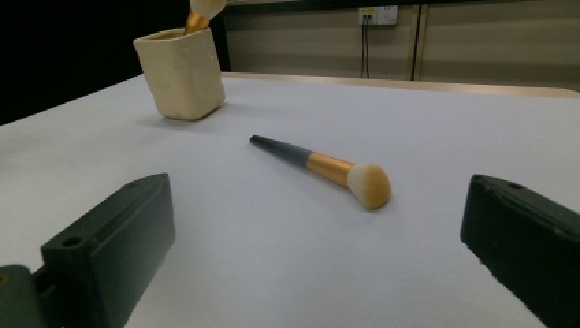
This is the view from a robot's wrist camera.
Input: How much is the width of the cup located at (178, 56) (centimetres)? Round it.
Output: 9 cm
